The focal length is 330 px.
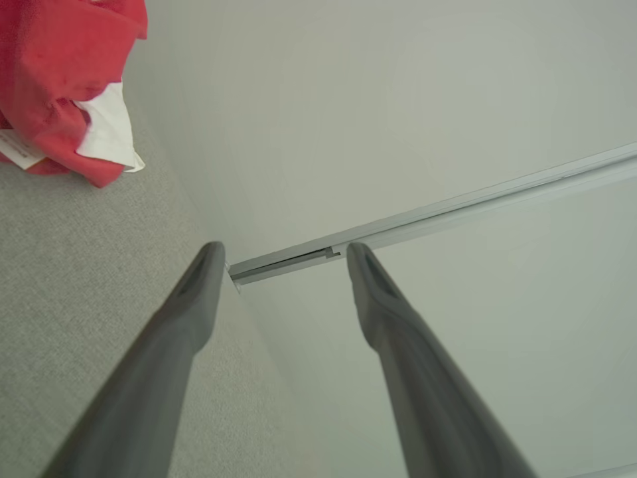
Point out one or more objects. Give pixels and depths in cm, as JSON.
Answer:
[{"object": "garment", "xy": [50, 79], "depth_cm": 13.0}]

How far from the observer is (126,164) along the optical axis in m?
0.236

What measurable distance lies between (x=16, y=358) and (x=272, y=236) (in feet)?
1.945

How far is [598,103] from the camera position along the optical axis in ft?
2.108

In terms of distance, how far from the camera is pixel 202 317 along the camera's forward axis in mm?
78

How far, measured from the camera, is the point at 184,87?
59.4 cm

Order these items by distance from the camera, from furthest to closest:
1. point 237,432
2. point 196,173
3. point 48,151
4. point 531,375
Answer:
point 531,375, point 196,173, point 237,432, point 48,151

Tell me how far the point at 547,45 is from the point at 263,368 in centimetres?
74.9

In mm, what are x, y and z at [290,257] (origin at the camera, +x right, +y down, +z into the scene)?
(-65, 46, 774)

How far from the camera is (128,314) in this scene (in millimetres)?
232

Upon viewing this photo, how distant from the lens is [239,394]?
14.41 inches

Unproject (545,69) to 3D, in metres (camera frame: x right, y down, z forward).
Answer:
(0.426, -0.319, 0.612)

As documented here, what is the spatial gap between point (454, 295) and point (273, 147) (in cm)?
55.9

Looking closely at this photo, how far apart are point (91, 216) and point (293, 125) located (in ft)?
1.556

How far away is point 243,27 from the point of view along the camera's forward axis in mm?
556

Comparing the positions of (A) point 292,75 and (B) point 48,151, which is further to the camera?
(A) point 292,75

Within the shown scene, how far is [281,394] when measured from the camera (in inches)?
20.17

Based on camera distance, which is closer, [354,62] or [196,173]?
[354,62]
